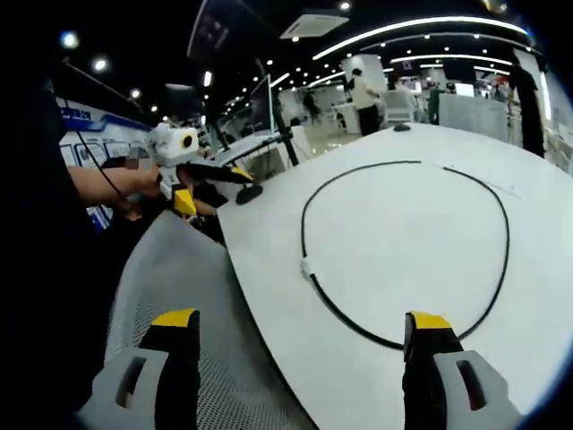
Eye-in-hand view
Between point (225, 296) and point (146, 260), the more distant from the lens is point (225, 296).
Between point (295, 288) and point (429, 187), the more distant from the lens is point (429, 187).
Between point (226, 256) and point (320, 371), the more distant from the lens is point (226, 256).
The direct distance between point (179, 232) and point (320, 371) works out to 33.2 cm.
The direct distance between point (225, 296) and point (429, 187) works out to 47.7 cm.
